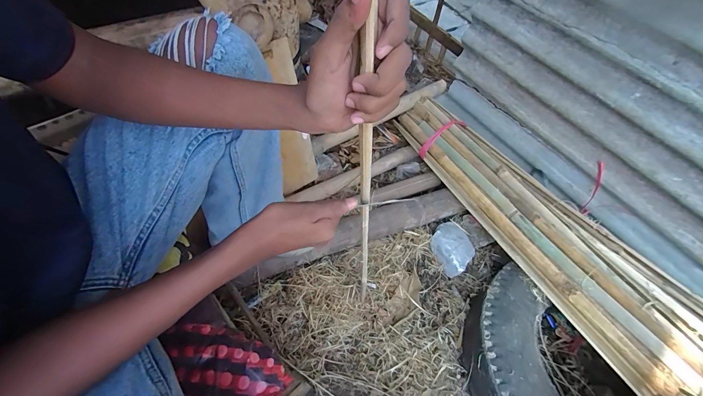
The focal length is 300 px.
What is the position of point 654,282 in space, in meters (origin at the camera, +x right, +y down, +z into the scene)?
(0.591, 0.164, 0.577)

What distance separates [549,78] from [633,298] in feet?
1.764

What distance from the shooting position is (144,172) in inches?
15.03

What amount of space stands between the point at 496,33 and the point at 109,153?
3.065ft

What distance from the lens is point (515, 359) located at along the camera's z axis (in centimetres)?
53.9

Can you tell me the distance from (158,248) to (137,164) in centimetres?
12.9

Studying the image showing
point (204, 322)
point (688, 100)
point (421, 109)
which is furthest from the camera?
point (421, 109)

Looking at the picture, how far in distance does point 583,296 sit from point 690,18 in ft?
1.804

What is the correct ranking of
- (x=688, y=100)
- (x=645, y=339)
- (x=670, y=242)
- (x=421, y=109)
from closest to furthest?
1. (x=645, y=339)
2. (x=688, y=100)
3. (x=670, y=242)
4. (x=421, y=109)

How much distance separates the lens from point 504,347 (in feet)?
1.820

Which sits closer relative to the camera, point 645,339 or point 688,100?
point 645,339

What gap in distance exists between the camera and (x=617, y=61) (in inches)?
25.32

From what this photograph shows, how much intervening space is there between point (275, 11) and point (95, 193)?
0.394 m

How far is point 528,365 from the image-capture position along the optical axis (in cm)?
53.1

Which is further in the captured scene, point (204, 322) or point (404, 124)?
point (404, 124)

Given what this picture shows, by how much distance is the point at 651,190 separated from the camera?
2.185 feet

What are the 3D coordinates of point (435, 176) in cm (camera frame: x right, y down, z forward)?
(25.7, -6.5, 90.3)

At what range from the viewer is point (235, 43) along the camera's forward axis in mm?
359

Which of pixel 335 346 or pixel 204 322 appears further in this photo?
pixel 335 346

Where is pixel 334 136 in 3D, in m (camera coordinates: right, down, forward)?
(-0.050, -0.180, 0.857)

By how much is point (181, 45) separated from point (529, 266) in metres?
0.748

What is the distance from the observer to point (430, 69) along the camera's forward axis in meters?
1.269

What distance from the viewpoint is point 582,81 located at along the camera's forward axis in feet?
2.307
